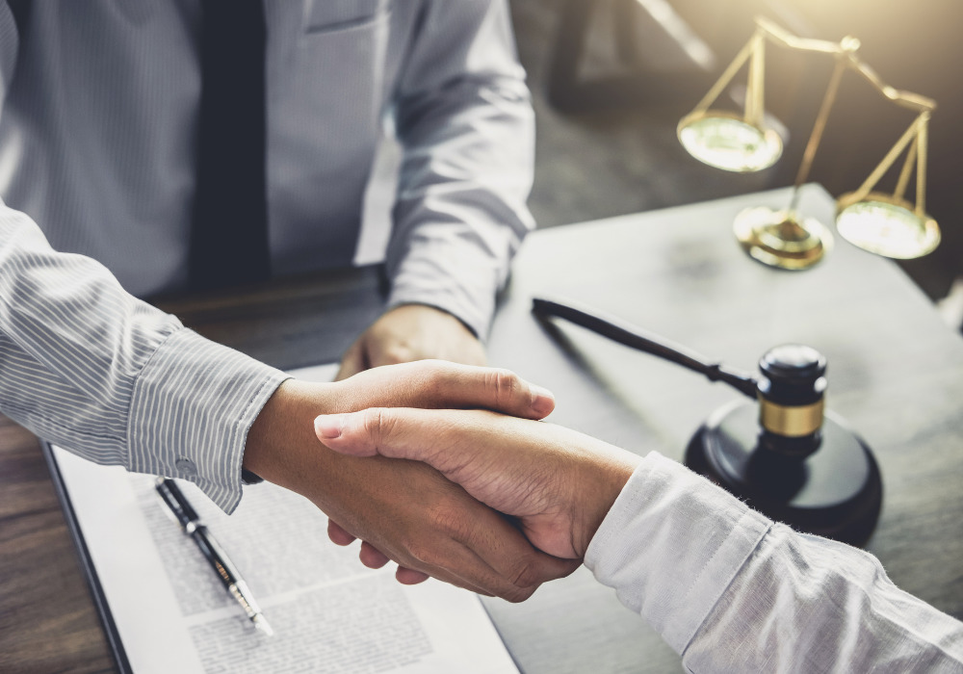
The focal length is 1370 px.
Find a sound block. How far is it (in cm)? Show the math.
Location: (793, 481)
Edges: (692, 437), (879, 508)
Apparent size = √((879 - 692)² + (508 - 437)²) = 200 px
True size ≈ 12.3 cm
Distance from the camera = focal length · true size / apparent size = 1370 · 12.3 / 200 = 84.3 cm
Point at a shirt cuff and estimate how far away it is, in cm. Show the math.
Location: (672, 546)
Edges: (653, 627), (691, 473)
Apparent size = √((691 - 653)² + (627 - 473)²) = 159 px
True size ≈ 8.5 cm
Distance from the camera = focal length · true size / apparent size = 1370 · 8.5 / 159 = 73.2 cm
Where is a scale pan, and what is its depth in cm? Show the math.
Location: (729, 142)
Edges: (678, 128), (779, 155)
Apparent size = √((779 - 678)² + (155 - 128)²) = 105 px
True size ≈ 8.1 cm
Distance from the camera = focal length · true size / apparent size = 1370 · 8.1 / 105 = 105.7 cm
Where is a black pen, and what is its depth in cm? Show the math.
Location: (211, 551)
Edges: (159, 478), (271, 634)
Apparent size = √((271 - 159)² + (634 - 478)²) = 192 px
True size ≈ 10.7 cm
Distance from the camera = focal length · true size / apparent size = 1370 · 10.7 / 192 = 76.3 cm
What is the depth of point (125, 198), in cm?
100.1
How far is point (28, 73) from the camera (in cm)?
93.1
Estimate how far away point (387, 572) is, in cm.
78.4
